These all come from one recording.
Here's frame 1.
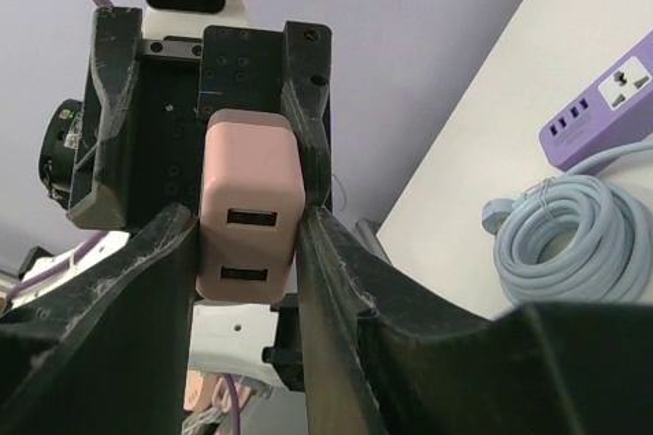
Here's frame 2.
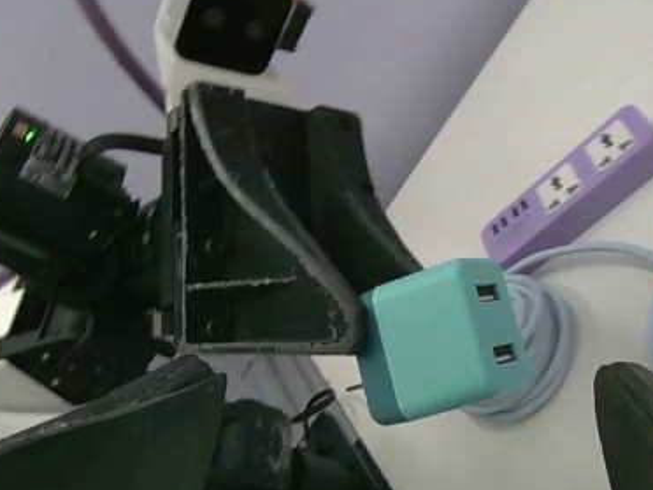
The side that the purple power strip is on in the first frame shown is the right.
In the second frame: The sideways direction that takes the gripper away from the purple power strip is left.
